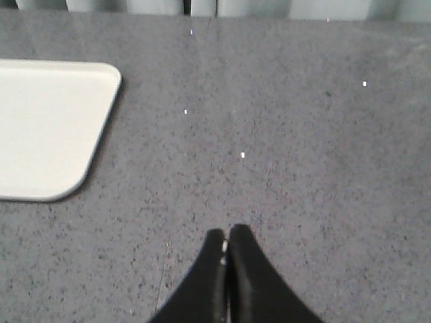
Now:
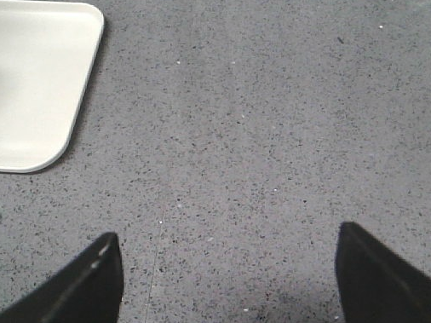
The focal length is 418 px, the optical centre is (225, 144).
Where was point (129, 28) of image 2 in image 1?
[143, 84]
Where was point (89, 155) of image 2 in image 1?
[103, 187]
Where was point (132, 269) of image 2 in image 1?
[140, 285]
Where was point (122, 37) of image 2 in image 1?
[136, 91]
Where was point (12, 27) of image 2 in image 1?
[40, 83]
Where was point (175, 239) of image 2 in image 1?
[180, 259]
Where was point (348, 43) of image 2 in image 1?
[336, 96]
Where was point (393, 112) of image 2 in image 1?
[378, 151]
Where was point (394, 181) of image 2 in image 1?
[381, 210]
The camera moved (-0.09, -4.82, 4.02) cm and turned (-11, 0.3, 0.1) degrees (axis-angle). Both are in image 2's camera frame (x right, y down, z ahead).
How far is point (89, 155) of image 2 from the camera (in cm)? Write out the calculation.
Match in image 1: (103, 187)
Lens distortion: small
With the camera's turn undone = (103, 187) rotated by (11, -0.3, -0.1) degrees = (101, 107)
Shift in y = 107 − 155 = -48 px
Pixels from centre = 107 − 144 = -37 px
Depth = (focal length × move down − pixels from centre × move ahead) ÷ shift = (418 × (-4.82) − (-37) × 4.02) ÷ (-48) = (-2014.76 − (-148.74)) ÷ (-48) = -1866.02 ÷ (-48) = 38.9 cm
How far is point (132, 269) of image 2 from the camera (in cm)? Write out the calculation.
Match in image 1: (140, 285)
Lens distortion: small
With the camera's turn undone = (140, 285) rotated by (11, -0.3, -0.1) degrees = (142, 200)
Shift in y = 200 − 269 = -69 px
Pixels from centre = 200 − 144 = 56 px
Depth = (focal length × move down − pixels from centre × move ahead) ÷ shift = (418 × (-4.82) − 56 × 4.02) ÷ (-69) = (-2014.76 − 225.12) ÷ (-69) = -2239.88 ÷ (-69) = 32.5 cm
